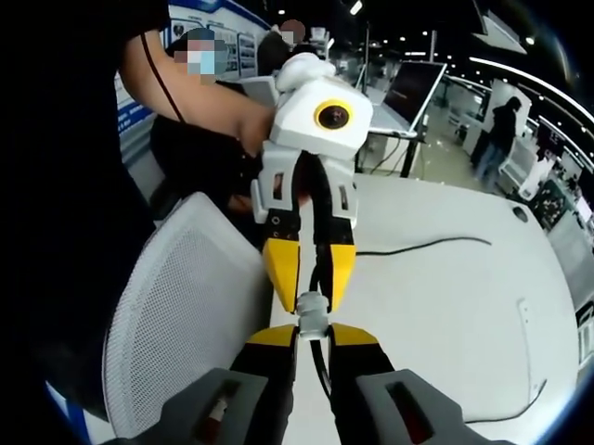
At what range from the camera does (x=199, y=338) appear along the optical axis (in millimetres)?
212

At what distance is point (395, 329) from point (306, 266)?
7.37 inches

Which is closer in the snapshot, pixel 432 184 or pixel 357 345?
pixel 357 345

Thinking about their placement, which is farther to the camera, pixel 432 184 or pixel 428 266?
pixel 432 184

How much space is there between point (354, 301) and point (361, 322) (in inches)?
1.44

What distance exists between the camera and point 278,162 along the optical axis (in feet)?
0.485

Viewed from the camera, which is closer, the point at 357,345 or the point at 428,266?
the point at 357,345

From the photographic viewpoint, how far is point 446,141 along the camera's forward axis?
3029 millimetres

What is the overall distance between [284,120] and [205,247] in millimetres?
223

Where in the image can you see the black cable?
(321,362)

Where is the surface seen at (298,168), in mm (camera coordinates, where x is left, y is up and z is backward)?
(6, 50, -153)

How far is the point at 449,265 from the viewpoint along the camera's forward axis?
0.332m

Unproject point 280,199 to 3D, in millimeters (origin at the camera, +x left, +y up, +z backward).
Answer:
(18, 22, -138)

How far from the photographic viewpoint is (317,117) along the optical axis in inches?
4.84

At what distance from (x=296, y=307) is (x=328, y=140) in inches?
4.90

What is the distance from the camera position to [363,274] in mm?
328

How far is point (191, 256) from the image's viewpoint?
243mm

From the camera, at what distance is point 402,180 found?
53.4 cm
